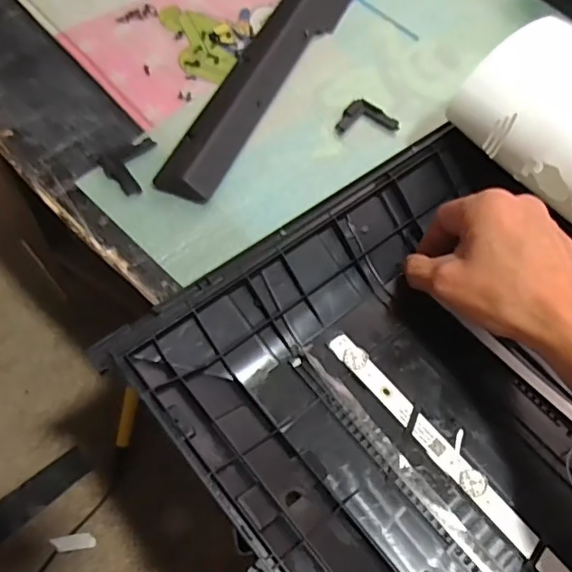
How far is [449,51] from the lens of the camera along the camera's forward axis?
0.532 metres

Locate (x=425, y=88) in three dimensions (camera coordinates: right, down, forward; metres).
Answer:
(0.129, -0.182, 0.502)

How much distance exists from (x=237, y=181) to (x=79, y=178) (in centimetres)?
12.4

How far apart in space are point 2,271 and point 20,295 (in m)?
0.042

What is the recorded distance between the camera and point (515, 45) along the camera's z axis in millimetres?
398

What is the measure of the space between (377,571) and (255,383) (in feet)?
0.425

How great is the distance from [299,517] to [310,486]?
2.2cm

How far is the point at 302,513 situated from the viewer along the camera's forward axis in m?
0.303

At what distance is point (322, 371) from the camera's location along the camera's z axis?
1.191ft

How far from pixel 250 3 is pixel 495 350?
1.308 feet

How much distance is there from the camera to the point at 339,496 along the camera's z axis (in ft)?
1.067

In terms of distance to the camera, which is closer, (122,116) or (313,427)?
(313,427)

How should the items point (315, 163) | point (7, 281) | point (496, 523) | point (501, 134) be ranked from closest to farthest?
point (496, 523), point (501, 134), point (315, 163), point (7, 281)

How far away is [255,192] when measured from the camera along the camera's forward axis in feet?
1.423

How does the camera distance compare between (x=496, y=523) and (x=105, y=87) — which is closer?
(x=496, y=523)

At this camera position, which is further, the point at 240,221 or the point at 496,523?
the point at 240,221

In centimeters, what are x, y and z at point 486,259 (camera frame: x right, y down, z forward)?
(11.7, -1.6, 31.9)

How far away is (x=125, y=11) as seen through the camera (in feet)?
1.683

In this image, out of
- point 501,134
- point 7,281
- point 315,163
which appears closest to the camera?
point 501,134

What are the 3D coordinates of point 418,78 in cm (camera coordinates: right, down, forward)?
(12.4, -19.5, 51.1)

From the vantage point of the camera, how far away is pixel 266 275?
37.3 centimetres

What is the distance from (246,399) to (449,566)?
0.498 ft

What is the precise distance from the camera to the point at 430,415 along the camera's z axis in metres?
0.353
